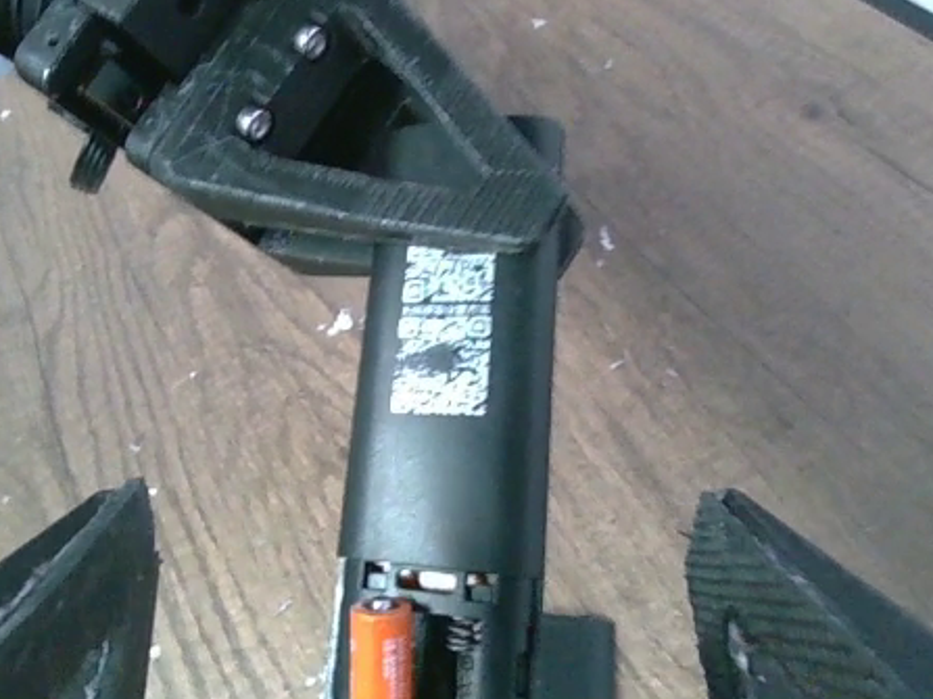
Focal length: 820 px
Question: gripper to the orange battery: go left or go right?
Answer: left

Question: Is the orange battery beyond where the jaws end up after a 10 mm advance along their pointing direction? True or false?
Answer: true

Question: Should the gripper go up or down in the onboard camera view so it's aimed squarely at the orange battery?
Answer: down

